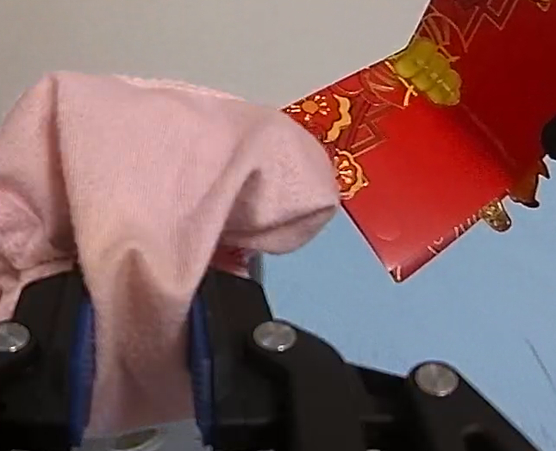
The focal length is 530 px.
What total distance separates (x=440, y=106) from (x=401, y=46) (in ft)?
1.89

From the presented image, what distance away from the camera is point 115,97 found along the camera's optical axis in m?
0.11

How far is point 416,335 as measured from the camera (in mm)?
596

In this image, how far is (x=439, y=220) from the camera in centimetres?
20.5

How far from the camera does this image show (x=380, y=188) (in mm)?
207

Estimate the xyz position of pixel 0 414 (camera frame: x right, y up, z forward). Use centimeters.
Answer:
(-3.6, -2.9, 6.4)

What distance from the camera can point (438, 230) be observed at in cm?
20.3

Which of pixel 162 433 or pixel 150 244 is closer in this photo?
pixel 150 244

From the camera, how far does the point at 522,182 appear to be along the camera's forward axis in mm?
214

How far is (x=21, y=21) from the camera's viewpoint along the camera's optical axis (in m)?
0.49

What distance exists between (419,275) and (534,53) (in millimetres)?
497

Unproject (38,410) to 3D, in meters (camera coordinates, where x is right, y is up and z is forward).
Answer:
(-0.032, -0.028, 0.067)

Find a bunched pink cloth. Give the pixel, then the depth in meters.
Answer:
(139,183), 0.098 meters

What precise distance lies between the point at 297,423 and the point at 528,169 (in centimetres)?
18.3

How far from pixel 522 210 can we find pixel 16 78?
0.73 m

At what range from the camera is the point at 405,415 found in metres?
0.08

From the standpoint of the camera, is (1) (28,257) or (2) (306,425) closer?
(2) (306,425)
